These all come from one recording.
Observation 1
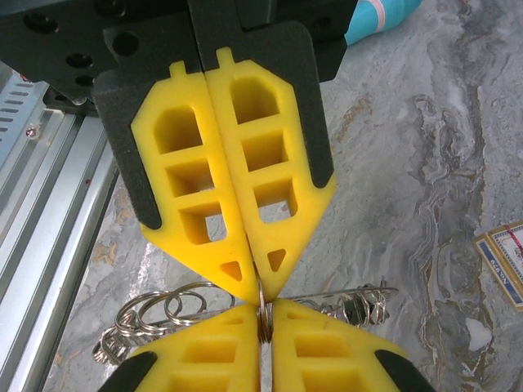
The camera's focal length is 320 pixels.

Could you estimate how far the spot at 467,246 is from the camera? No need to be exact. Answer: 10 in
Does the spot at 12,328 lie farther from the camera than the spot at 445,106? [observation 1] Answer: No
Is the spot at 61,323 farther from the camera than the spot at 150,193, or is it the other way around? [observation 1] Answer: The spot at 61,323
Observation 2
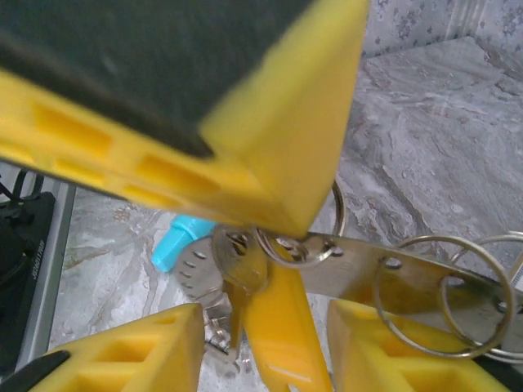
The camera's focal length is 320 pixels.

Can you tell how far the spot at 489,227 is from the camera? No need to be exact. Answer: 11 in
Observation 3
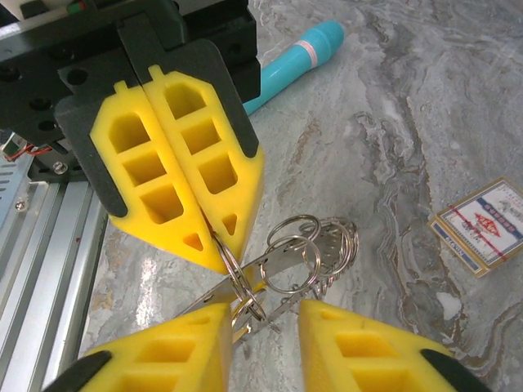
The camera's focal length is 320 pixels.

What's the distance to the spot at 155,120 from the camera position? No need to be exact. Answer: 4 in
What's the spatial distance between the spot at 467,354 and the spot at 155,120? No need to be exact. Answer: 11 in
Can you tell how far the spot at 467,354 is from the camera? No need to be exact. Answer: 9 in
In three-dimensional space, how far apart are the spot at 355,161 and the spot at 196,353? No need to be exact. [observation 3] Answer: 12 in
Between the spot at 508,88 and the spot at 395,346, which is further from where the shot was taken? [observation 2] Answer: The spot at 508,88
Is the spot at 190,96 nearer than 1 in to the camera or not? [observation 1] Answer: No
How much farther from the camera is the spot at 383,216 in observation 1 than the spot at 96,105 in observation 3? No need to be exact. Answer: 7 in
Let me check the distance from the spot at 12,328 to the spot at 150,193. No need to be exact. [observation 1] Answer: 9 in
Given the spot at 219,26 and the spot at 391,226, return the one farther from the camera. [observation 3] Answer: The spot at 391,226
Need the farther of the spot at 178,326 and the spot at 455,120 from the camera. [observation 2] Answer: The spot at 455,120
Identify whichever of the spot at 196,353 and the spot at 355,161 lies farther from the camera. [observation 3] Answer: The spot at 355,161
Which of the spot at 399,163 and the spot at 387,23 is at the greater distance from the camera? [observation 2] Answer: The spot at 387,23
